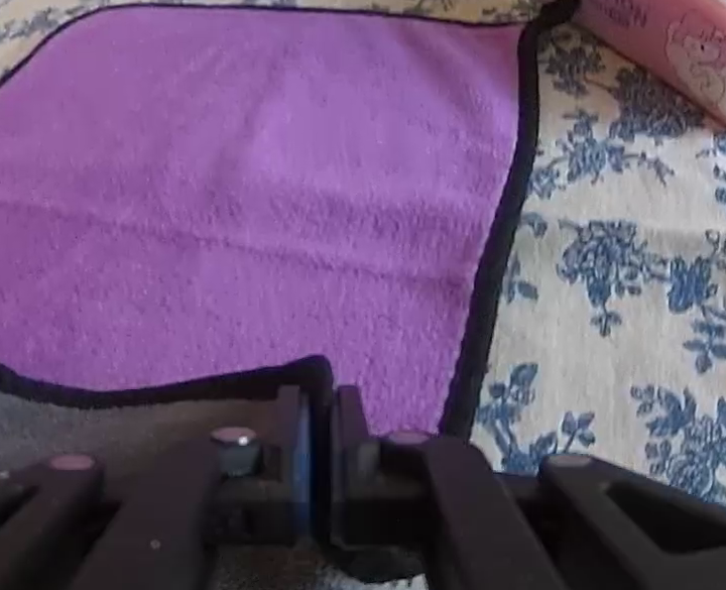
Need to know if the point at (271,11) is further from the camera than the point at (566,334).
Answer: Yes
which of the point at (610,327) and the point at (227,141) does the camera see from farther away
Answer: The point at (227,141)
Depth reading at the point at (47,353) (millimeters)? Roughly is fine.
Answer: 241mm
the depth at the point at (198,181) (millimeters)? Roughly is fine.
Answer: 299mm
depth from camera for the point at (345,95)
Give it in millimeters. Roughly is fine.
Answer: 339mm
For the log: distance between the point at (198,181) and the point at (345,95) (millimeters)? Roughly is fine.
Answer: 85mm
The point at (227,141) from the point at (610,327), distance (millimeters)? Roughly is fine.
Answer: 179mm
